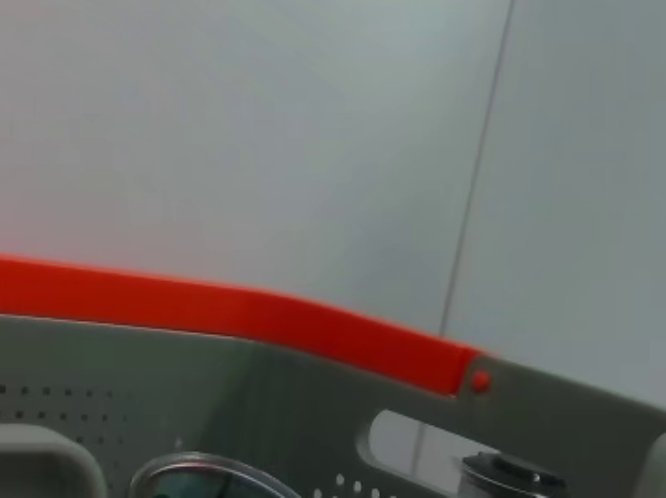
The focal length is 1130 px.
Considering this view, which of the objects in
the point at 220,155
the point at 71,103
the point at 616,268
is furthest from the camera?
the point at 616,268

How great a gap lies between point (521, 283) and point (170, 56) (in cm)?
34.5

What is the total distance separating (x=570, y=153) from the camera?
2.589ft

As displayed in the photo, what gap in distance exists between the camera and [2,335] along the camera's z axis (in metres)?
0.463

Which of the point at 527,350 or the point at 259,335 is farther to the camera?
the point at 527,350

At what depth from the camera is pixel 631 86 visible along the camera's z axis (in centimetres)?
83.8

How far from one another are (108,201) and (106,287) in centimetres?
4.0

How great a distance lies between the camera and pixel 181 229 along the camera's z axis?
1.770ft

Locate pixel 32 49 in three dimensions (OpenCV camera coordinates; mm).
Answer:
(-123, -82, 464)

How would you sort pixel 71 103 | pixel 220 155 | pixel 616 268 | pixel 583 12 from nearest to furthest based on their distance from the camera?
pixel 71 103 → pixel 220 155 → pixel 583 12 → pixel 616 268

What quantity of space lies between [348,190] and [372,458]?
0.165m

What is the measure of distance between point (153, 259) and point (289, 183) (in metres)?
0.092

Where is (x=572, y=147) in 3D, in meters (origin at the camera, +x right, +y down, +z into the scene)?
(0.167, -0.071, 0.790)

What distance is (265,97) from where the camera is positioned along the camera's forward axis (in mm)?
563

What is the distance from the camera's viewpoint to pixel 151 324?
51.0cm

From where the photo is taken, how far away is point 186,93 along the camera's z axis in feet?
1.728

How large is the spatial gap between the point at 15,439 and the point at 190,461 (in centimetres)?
21.2

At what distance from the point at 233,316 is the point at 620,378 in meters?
0.473

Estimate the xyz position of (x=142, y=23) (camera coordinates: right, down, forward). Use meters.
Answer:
(-0.085, -0.101, 0.501)

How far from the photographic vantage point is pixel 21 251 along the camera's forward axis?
480mm

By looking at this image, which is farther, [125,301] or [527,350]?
[527,350]

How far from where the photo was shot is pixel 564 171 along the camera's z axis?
2.583 ft
